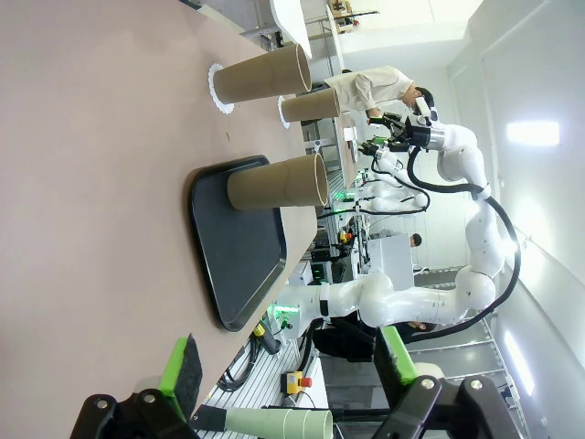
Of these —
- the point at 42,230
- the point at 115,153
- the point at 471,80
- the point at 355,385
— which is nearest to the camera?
the point at 42,230

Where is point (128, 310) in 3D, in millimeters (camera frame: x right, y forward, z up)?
(-172, 314, -92)

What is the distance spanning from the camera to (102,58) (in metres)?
0.292

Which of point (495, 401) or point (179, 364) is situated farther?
point (179, 364)

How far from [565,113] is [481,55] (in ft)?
6.142

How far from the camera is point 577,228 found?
209.4 cm

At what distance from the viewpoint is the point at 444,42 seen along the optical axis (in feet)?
11.472

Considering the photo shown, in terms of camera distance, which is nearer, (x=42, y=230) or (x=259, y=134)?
(x=42, y=230)

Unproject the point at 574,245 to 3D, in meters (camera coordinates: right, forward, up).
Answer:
(2.506, 2.140, -0.196)

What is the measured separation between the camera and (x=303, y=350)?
1.321 meters

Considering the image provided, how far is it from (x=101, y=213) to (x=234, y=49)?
0.491m

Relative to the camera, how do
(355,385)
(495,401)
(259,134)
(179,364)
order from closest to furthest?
(495,401)
(179,364)
(259,134)
(355,385)

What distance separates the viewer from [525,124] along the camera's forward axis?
2.729 m

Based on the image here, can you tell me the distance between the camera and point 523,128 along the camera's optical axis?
2.781 meters

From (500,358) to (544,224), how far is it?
72.08 inches

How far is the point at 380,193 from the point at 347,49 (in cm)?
209.9

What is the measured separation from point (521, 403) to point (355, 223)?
3.017 meters

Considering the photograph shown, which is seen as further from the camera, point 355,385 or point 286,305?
point 355,385

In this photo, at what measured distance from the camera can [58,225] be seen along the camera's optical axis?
241 mm

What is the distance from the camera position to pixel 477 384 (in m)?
0.088

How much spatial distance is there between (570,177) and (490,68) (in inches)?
75.93

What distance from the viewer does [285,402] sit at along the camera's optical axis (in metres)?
1.079

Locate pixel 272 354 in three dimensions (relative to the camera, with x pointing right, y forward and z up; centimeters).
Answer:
(-5.4, 95.2, -39.8)
